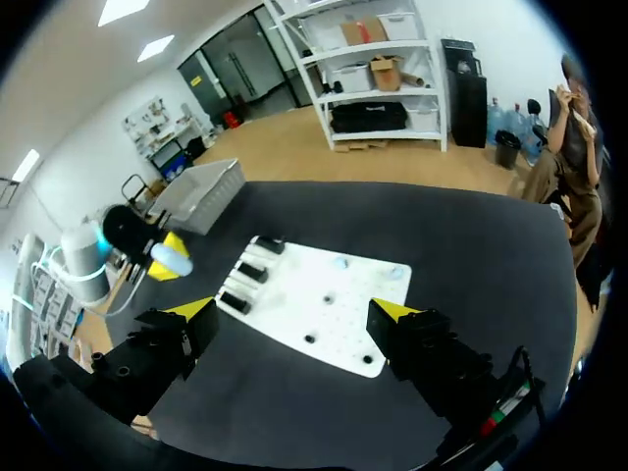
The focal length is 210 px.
If you measured from the camera, would the point at x=241, y=148 or the point at x=367, y=261 be closer?
The point at x=367, y=261.
Tell me which of the board seen at x=324, y=299 and the point at x=238, y=104 is more distant from the lens.
The point at x=238, y=104.
How far would I have to move to get from the point at x=370, y=397 to the board seen at x=324, y=299 in a straight line (millimetres)?
149 mm.
What's the camera depth reading for the point at x=370, y=397 (millimetres)?
174 mm.
What's the depth to the point at x=361, y=317 (millimetres)?
244 mm.
Depth reading at the point at x=174, y=299 (millimetres)?
392 mm.
I want to know how far the point at x=379, y=127 is from the camera. (Unit: millimetres)
1707 mm.
